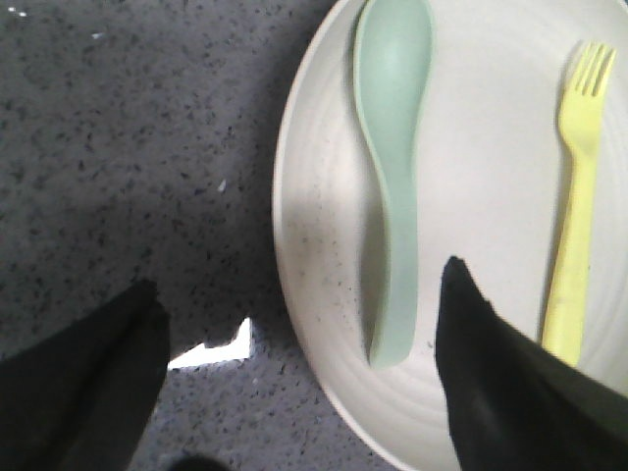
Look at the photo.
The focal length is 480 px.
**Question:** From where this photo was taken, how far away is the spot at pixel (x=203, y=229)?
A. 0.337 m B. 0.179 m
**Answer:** B

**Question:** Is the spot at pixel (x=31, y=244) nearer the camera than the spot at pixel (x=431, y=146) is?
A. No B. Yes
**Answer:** B

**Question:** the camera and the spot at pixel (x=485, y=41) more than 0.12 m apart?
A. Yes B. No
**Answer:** A

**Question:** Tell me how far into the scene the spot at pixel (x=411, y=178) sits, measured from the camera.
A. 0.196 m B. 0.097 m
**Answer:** A

